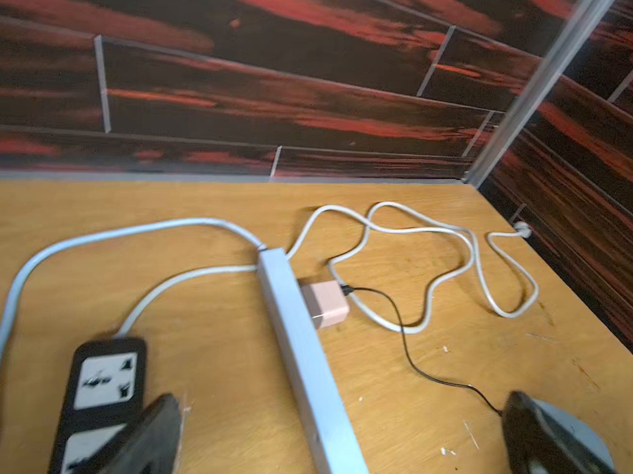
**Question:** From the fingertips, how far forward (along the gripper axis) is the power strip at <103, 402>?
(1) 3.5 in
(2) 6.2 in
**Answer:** 1

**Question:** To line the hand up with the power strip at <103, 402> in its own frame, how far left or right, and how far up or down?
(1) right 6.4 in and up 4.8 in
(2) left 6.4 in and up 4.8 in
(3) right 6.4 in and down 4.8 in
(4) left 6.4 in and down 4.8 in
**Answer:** 4

